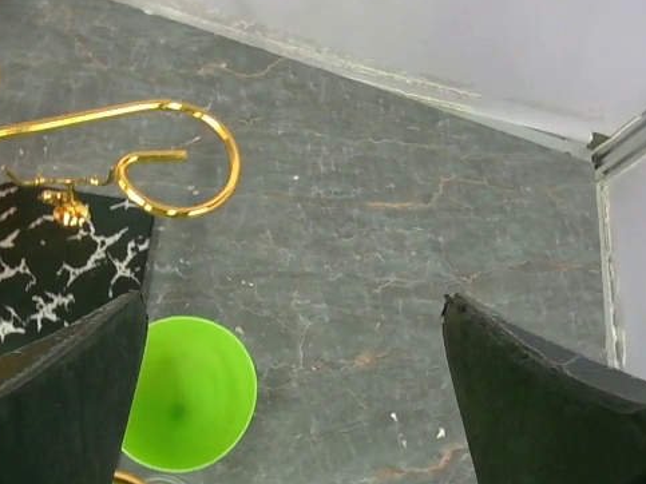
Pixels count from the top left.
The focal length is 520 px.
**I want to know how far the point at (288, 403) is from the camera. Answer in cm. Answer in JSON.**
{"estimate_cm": 45.4}

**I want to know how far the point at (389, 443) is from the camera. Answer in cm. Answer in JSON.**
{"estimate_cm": 46.3}

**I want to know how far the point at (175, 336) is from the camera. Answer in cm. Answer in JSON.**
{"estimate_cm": 31.5}

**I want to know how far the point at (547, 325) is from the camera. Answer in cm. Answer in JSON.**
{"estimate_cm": 56.1}

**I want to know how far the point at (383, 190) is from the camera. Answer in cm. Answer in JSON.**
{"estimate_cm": 57.7}

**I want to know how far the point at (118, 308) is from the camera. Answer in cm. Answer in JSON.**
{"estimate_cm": 12.8}

